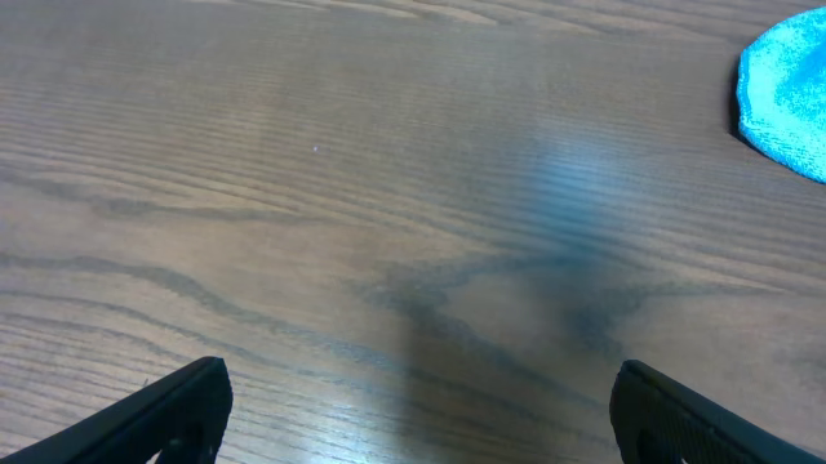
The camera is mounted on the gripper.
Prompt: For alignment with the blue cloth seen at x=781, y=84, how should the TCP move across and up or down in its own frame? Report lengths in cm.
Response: 22.2 cm right, 4.3 cm up

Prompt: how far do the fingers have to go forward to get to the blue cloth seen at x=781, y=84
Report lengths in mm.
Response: 195 mm

